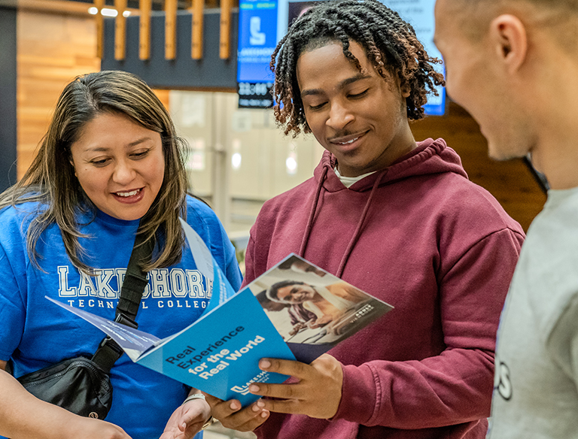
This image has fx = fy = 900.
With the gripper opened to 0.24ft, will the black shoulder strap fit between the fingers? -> yep
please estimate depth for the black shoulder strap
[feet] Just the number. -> 4.4
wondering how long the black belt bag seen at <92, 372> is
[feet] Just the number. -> 0.9
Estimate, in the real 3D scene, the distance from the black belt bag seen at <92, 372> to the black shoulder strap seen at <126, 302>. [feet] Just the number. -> 0.4
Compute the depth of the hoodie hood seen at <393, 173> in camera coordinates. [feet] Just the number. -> 3.8
